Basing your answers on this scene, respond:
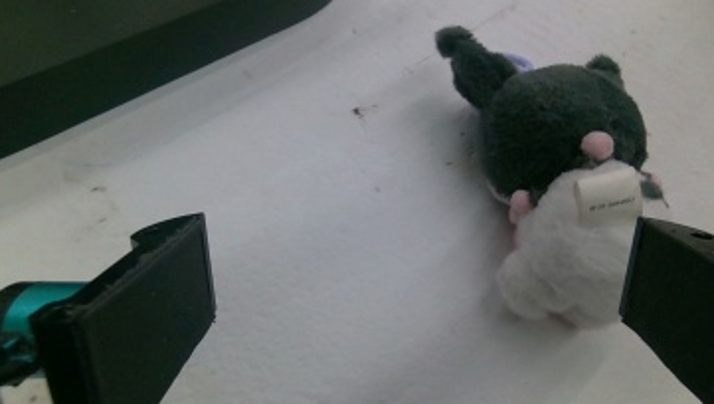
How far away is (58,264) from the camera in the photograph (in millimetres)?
159

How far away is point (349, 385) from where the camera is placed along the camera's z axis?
0.484 feet

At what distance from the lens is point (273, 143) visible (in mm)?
195

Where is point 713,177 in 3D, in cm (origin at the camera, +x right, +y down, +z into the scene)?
(18.4, -1.3, 21.3)

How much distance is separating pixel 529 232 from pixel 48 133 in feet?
0.642

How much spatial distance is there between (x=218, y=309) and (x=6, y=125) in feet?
0.359

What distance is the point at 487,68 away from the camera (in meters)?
0.179

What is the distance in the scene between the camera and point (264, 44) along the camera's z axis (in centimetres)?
22.6

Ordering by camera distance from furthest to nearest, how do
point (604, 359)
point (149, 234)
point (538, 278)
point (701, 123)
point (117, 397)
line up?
point (701, 123) > point (604, 359) > point (538, 278) > point (149, 234) > point (117, 397)

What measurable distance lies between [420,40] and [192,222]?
193mm

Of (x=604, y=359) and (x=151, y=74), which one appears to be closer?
(x=604, y=359)

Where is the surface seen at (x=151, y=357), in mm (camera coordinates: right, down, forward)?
(-33, 25, 69)

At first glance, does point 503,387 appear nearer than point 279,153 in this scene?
Yes

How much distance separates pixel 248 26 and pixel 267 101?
41 millimetres

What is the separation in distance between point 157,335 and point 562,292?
117 mm

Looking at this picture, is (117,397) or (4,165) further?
(4,165)

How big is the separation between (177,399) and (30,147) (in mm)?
122

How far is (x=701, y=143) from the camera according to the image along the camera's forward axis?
0.735ft

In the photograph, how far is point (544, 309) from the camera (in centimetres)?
14.5

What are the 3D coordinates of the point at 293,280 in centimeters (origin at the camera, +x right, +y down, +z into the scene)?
(-2.4, 3.0, 16.4)

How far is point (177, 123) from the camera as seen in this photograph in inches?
7.70

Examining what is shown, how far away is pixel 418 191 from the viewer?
19.0 centimetres

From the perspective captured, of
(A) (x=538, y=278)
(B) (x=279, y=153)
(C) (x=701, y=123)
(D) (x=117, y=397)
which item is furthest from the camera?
(C) (x=701, y=123)
